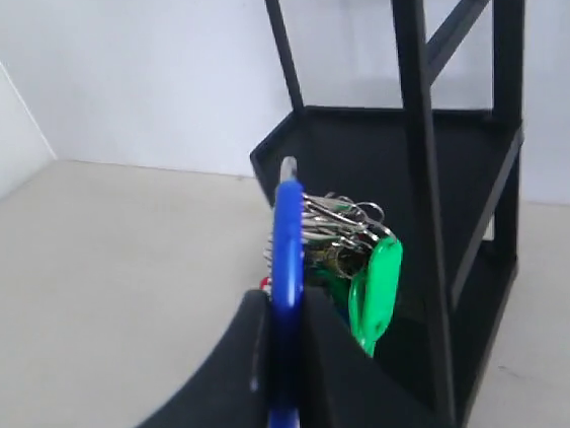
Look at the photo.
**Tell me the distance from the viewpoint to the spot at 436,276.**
about 0.298 m

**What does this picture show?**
A gripper holds a long blue object in front of a black rack, with a bundle of silvery metal and green items behind it, against a pale background.

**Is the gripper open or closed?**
Closed on a blue object

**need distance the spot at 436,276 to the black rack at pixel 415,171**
about 0.075 m

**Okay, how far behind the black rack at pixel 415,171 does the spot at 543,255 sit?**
about 0.298 m

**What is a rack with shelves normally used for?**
Storing or holding things

